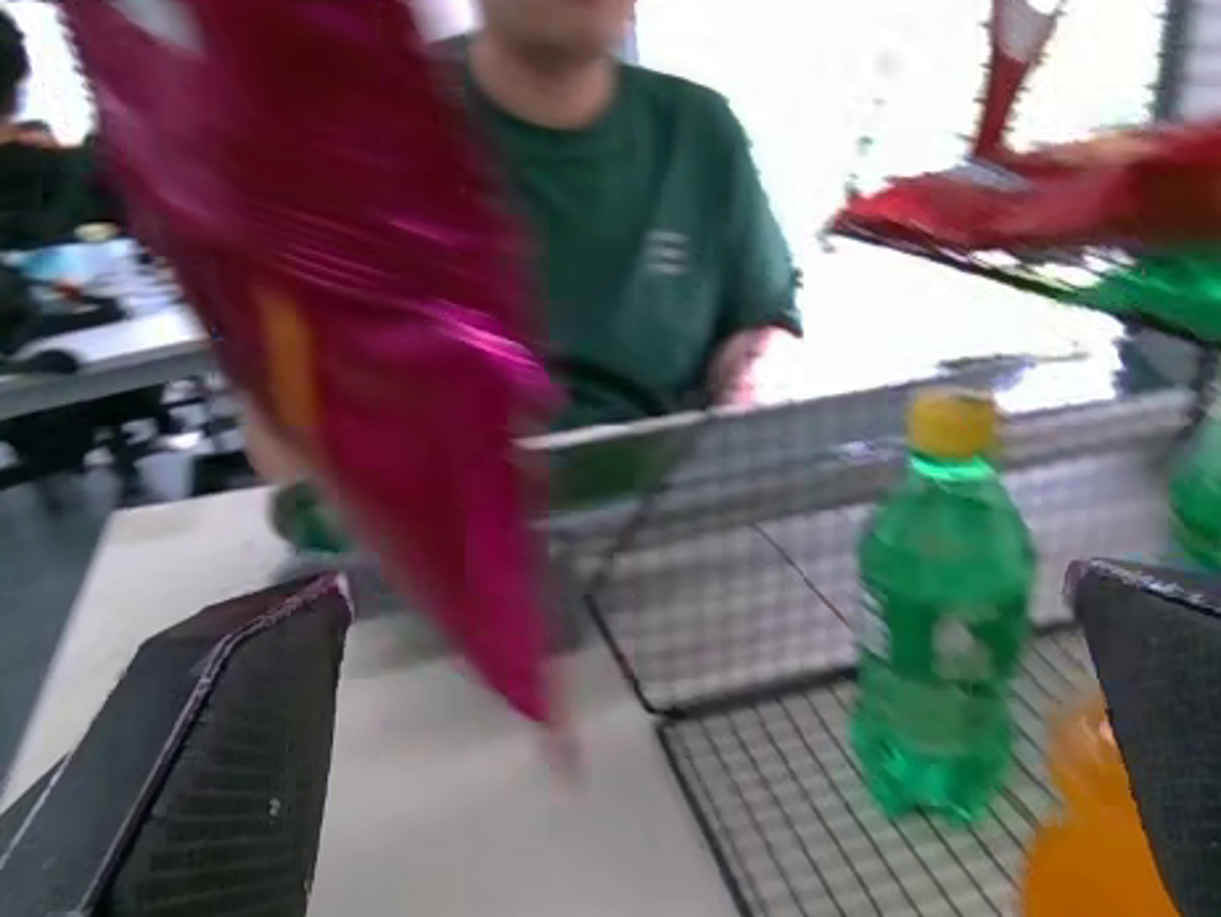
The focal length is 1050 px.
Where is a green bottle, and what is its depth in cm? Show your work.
Position in the image: (947, 550)
Edge pixels: (863, 601), (1026, 609)
Span in pixels = √((1026 - 863)² + (609 - 601)²) = 163 px
Actual span ≈ 5.2 cm
Distance = focal length × actual span / span in pixels = 1050 × 5.2 / 163 = 33.5 cm
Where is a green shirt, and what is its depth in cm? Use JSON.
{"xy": [662, 249], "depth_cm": 87.0}
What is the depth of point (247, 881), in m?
0.072
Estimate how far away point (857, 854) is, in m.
0.368
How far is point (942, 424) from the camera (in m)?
0.330
